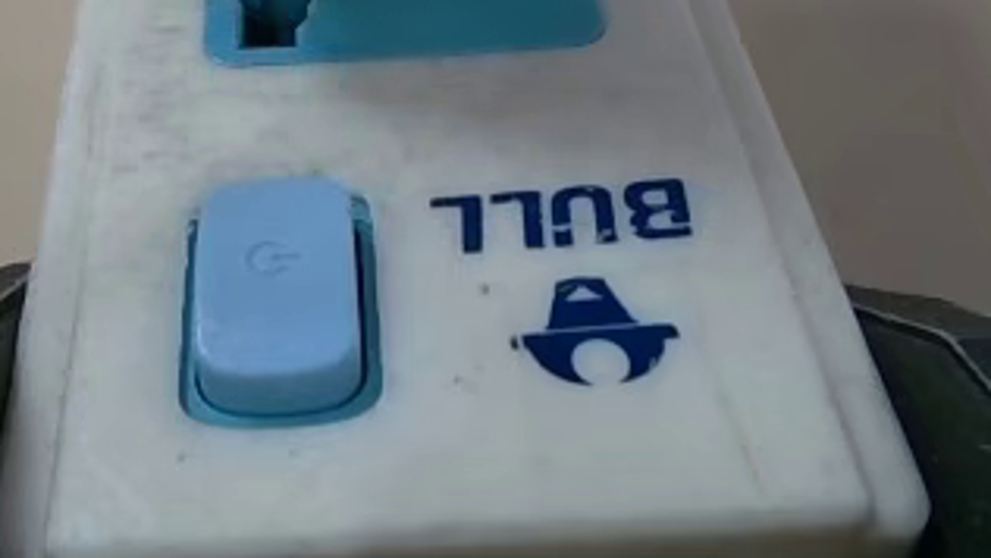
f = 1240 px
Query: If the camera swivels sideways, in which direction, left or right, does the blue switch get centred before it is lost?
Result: left
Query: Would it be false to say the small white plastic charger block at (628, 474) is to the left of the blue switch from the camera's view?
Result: yes
